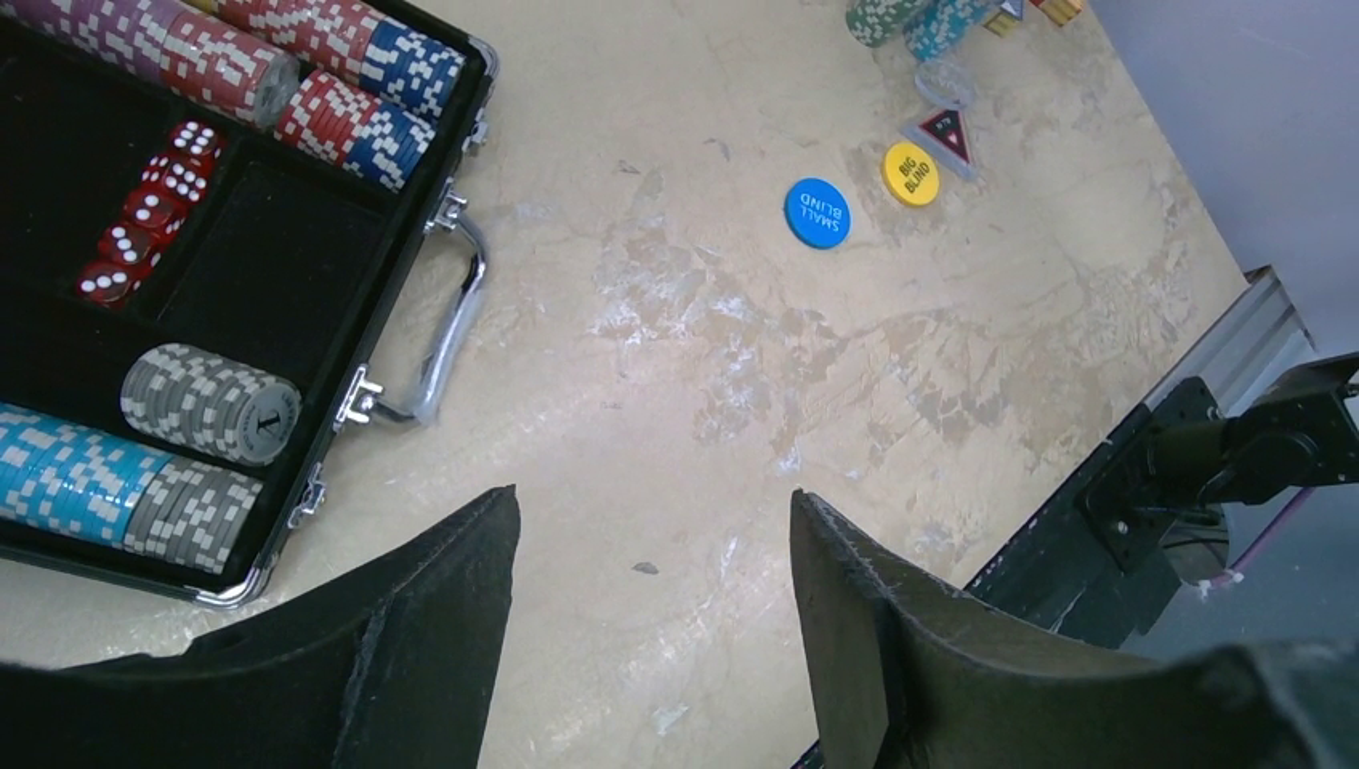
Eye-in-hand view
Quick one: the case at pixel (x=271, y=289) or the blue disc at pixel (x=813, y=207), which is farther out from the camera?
blue disc
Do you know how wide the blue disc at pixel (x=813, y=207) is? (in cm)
4.9
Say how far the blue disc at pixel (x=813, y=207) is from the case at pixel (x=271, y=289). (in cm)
32.5
